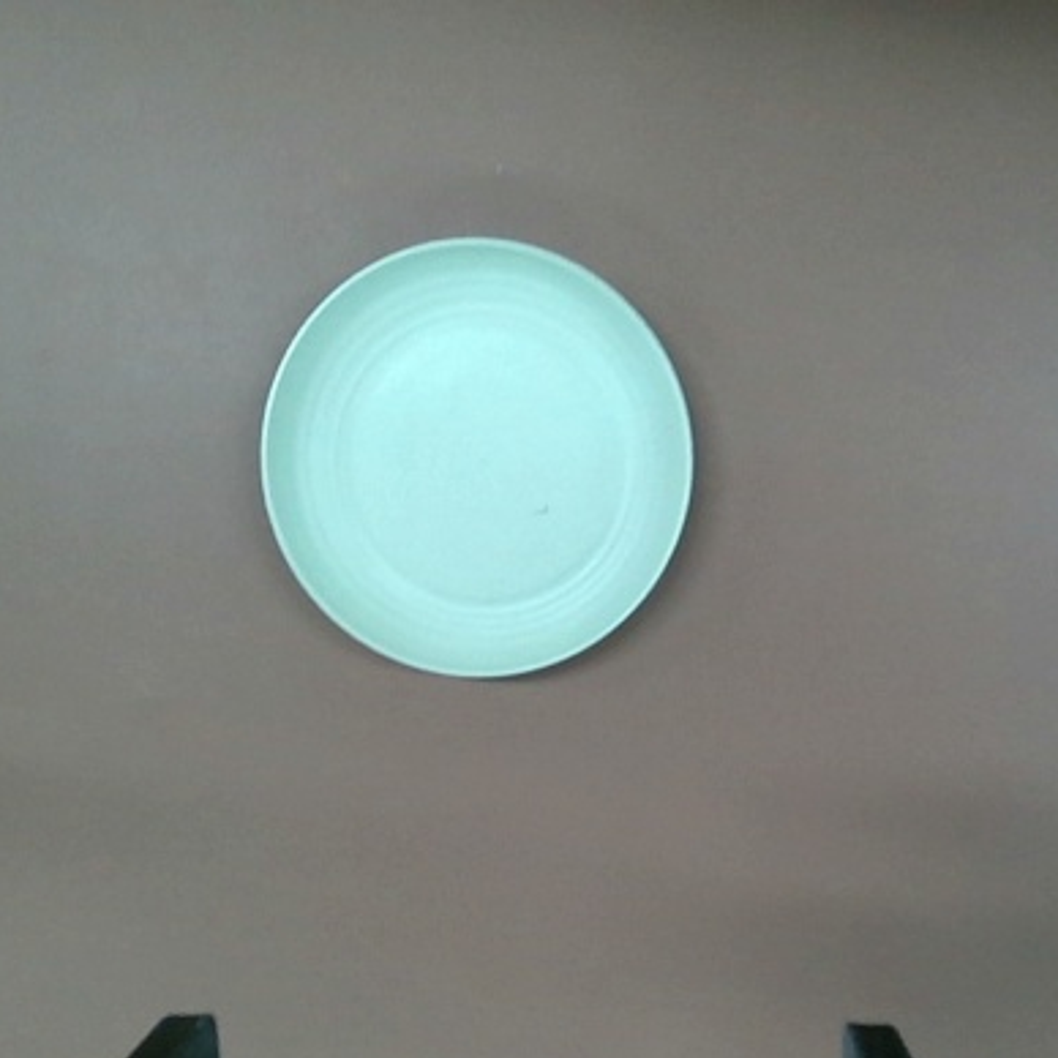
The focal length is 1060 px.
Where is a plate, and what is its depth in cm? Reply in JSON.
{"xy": [478, 437], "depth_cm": 57.0}
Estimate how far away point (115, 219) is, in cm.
56.3
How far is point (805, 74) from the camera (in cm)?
54.5
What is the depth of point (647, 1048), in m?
0.62
